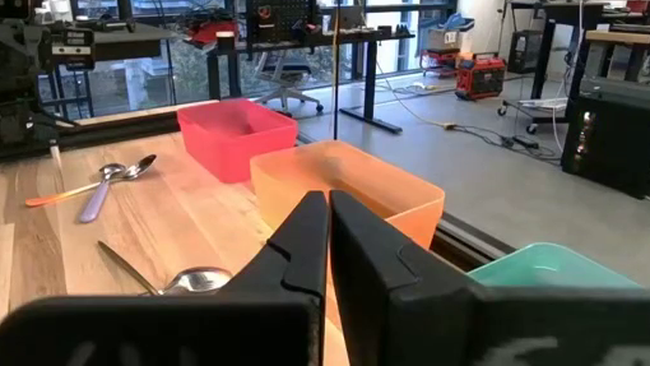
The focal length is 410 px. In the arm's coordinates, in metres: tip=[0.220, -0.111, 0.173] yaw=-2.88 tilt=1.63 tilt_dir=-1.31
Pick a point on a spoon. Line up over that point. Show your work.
Spoon: pixel (191, 281)
Where the gripper would land: below the picture
Offset right in the picture ≈ -0.097 m
Offset up in the picture ≈ 0.214 m
Picture right, in the arm's axes = (cos(yaw), sin(yaw)) = (cos(-2.88), sin(-2.88)) = (-0.966, -0.259)
Picture up, in the arm's axes = (-sin(yaw), cos(yaw)) = (0.259, -0.966)
Move = offset right · picture right + offset up · picture up = -0.097 · (-0.966, -0.259) + 0.214 · (0.259, -0.966) = (0.149, -0.182) m
Goal = tip + move = (0.220, -0.111) + (0.149, -0.182) = (0.369, -0.293) m
Distance to move = √(0.149² + (-0.182)²) = 0.235 m
Lined up before moving (within 0.02 m)? 0.235 ≥ 0.02, so no
